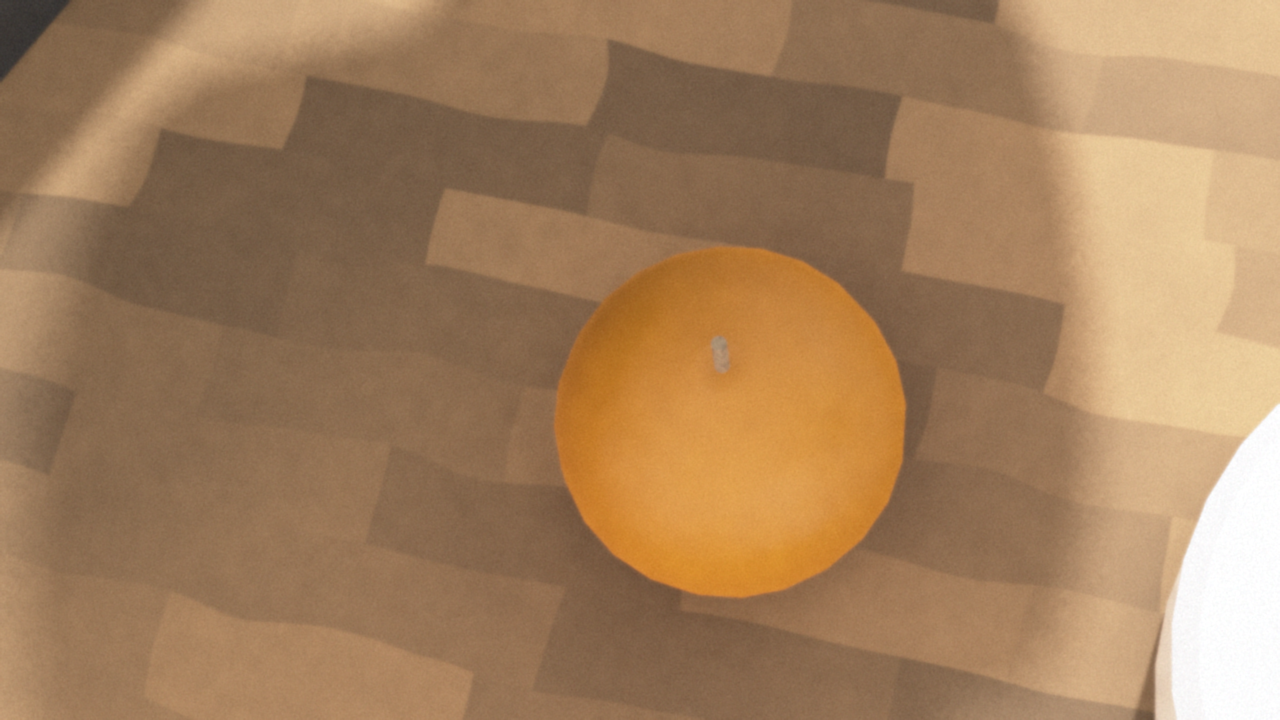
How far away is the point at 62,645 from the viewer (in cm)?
48.3

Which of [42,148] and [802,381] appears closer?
[802,381]

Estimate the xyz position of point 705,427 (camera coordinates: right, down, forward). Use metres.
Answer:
(0.011, 0.011, 0.431)

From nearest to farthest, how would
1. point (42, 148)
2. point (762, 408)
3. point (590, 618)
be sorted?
point (762, 408)
point (590, 618)
point (42, 148)

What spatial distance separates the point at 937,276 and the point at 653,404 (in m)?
0.084

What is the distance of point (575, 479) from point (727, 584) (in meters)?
0.031

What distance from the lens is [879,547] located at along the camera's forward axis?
47.8 centimetres

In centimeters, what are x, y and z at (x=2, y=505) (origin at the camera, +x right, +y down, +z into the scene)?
(-11.8, 2.7, 49.4)

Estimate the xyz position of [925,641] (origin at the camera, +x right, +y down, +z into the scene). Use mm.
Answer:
(50, 50, 471)

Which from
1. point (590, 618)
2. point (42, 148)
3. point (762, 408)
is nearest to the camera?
point (762, 408)

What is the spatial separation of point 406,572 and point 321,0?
11.9 cm

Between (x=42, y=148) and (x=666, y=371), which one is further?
(x=42, y=148)

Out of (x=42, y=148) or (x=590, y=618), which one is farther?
(x=42, y=148)

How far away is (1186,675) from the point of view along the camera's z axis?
0.432m

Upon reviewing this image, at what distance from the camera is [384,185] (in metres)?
0.511

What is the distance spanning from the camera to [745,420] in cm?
43.1

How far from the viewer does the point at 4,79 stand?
1.723ft

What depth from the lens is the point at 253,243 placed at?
0.508 metres

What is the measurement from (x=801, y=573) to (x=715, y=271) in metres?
0.053

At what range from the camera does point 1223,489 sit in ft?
1.454

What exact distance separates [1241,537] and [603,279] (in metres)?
0.130

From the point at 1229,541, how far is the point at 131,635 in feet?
0.639

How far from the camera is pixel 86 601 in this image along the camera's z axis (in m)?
0.486
